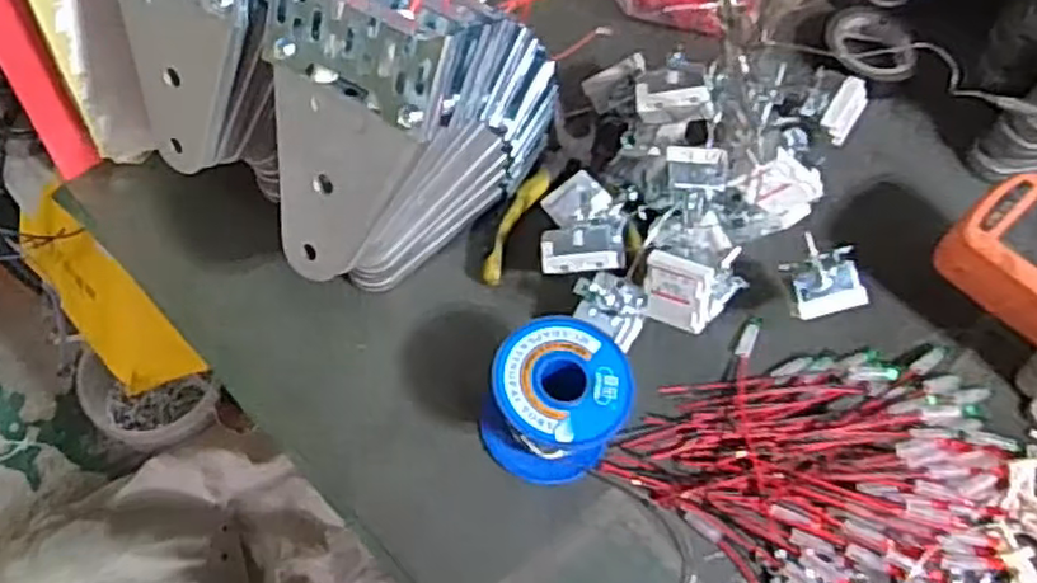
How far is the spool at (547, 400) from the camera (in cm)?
42.8
